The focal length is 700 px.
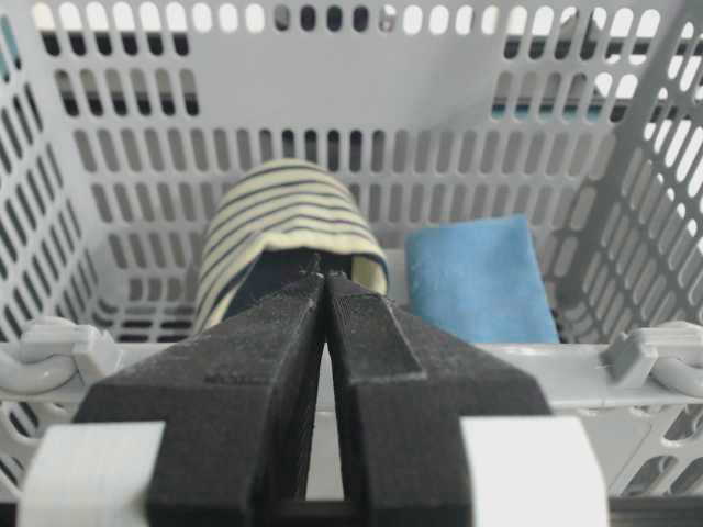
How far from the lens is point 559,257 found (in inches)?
21.40

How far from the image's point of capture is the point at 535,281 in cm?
41.1
